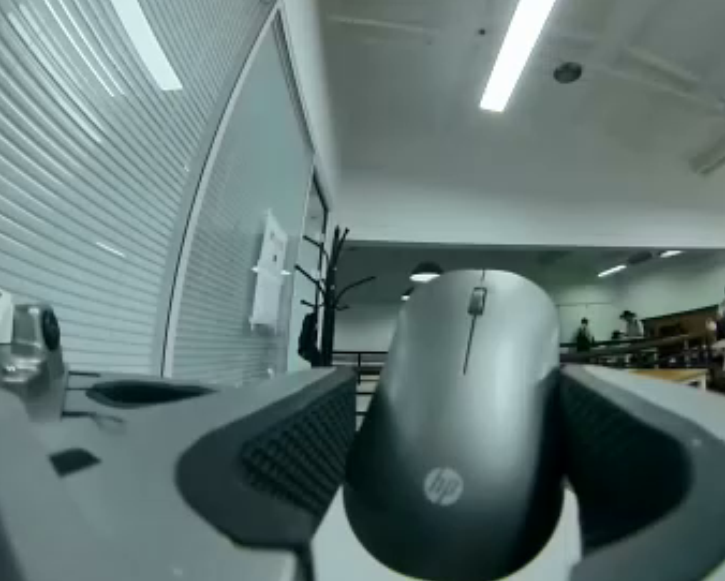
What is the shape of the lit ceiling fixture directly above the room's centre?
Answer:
A long, narrow rectangle
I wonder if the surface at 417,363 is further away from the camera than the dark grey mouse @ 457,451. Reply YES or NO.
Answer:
YES
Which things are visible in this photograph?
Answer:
The photograph shows a computer mouse between two gripper fingers, a coat stand, a glass partition with blinds, ceiling lights, and a few people in the background.
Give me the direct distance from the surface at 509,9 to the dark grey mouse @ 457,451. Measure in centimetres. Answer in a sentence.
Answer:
The dark grey mouse @ 457,451 lies at a distance from the surface at 509,9 of about 291 centimeters.
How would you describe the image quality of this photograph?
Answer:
The image is somewhat soft and low in detail, with a cool greenish tint and wide-angle distortion.
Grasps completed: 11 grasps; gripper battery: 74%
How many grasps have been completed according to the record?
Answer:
11 grasps
